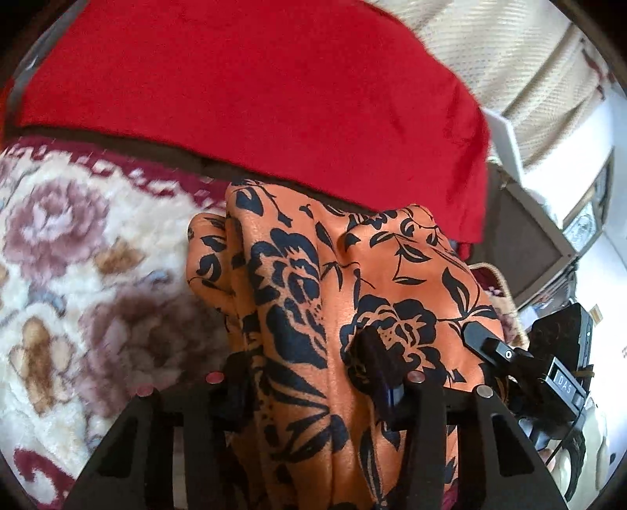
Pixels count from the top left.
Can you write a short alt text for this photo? Black robotic grippers hold up a floral cloth in a home setting with soft furnishings around it.
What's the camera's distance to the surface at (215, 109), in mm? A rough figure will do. 265 millimetres.
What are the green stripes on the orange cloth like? The orange cloth has no green stripes; it has a dark pattern of flowers and leaves.
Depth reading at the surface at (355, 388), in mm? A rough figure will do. 89 millimetres.
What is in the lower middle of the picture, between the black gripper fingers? It is a bunched-up piece of patterned fabric.
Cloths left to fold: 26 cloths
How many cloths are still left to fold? There are 26 cloths left to fold.
